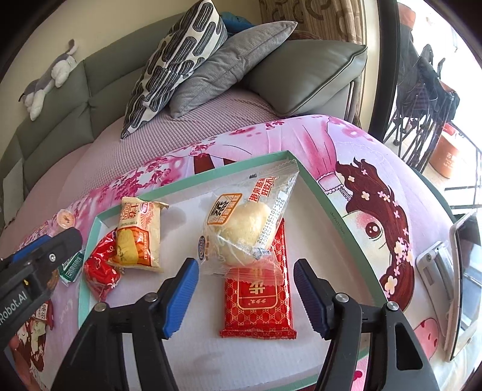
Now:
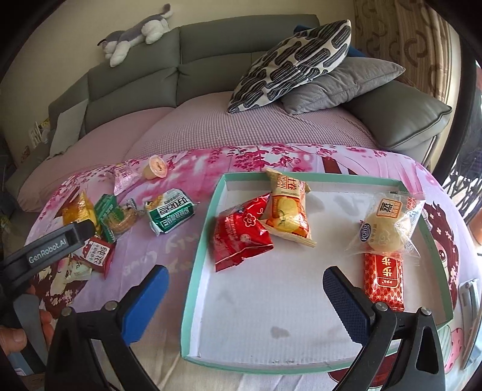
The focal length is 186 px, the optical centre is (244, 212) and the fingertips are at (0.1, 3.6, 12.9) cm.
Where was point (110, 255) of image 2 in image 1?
[49, 310]
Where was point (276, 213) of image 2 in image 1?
[116, 250]
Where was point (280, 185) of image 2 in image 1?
[122, 217]
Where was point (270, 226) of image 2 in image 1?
[117, 263]
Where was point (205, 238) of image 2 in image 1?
[84, 283]
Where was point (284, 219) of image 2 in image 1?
[122, 253]
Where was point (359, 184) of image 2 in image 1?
[229, 175]
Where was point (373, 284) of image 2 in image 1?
[232, 309]
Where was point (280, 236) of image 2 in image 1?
[135, 268]
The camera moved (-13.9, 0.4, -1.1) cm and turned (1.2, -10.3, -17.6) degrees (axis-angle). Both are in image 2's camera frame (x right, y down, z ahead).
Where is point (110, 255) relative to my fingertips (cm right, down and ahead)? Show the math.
In image 1: (49, 310)
Lens distortion: too large to triangulate
Depth ≈ 19.8 cm
Right of the camera ≈ -18.1 cm
Down from the camera ≈ 5.9 cm
From the fingertips = (right, down, depth) - fingertips = (-18.1, 5.9, 19.8) - (0.1, 3.6, 12.9) = (-18.2, 2.3, 6.9) cm
Would the fingertips close on that exact spot? no
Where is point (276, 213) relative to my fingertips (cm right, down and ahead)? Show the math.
In image 1: (116, 250)
Lens distortion: too large to triangulate
Depth ≈ 18.5 cm
Right of the camera = (x - centre x) * depth / focal length = (276 - 244) * 18.5 / 186 = 3.2 cm
Down from the camera = (y - centre y) * depth / focal length = (213 - 212) * 18.5 / 186 = 0.1 cm
From the fingertips = (right, down, depth) - fingertips = (3.2, 0.1, 18.5) - (0.1, 3.6, 12.9) = (3.1, -3.5, 5.6) cm
Would the fingertips close on that exact spot? no
